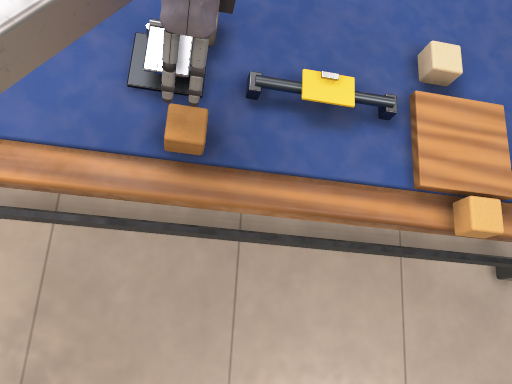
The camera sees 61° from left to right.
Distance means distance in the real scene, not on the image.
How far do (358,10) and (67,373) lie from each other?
1.236m

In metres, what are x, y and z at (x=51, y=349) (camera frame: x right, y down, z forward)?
(-0.603, 0.465, 1.284)

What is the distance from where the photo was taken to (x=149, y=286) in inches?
54.64

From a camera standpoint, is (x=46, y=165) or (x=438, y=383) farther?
(x=438, y=383)

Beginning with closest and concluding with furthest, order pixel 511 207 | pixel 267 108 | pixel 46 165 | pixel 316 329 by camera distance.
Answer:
pixel 46 165 < pixel 267 108 < pixel 511 207 < pixel 316 329

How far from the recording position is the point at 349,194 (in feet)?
2.393

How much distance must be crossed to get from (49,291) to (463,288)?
142.3 centimetres

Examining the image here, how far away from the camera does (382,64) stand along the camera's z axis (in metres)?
0.802

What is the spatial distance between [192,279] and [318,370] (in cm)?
50.7

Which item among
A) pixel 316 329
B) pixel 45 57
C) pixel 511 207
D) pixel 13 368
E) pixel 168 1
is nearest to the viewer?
pixel 45 57

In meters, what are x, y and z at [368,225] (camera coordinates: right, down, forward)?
(0.195, 0.058, 0.753)

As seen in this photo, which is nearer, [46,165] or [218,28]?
[46,165]

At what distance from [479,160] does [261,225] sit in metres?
0.863

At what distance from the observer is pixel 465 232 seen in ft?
2.366

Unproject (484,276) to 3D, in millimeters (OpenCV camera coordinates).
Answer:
(859, 318, 1636)

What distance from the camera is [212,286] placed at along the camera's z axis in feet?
4.681

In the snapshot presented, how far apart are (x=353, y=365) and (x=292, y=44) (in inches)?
43.52

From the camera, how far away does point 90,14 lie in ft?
1.158

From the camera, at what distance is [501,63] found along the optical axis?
86.1 cm

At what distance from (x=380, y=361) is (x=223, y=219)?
2.346 feet

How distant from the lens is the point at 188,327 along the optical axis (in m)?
1.377

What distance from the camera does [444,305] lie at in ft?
5.154

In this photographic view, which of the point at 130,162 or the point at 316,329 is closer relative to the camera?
the point at 130,162
